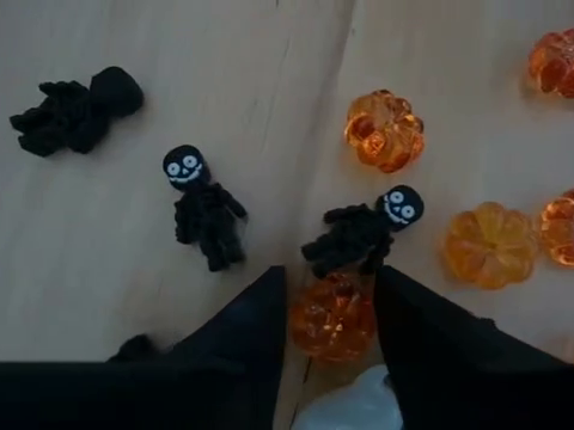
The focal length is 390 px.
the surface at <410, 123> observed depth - 10.4 centimetres
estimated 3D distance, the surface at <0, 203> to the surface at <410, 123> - 11.9 centimetres
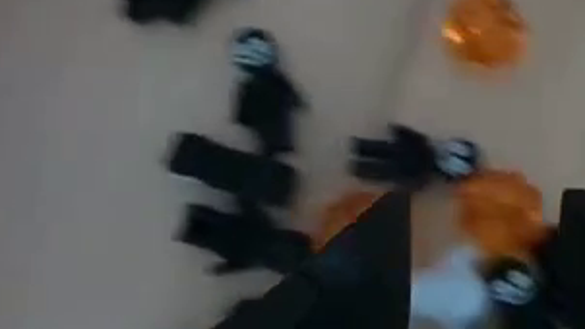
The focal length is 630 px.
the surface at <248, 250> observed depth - 17.4 centimetres
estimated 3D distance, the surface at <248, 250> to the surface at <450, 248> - 5.3 centimetres
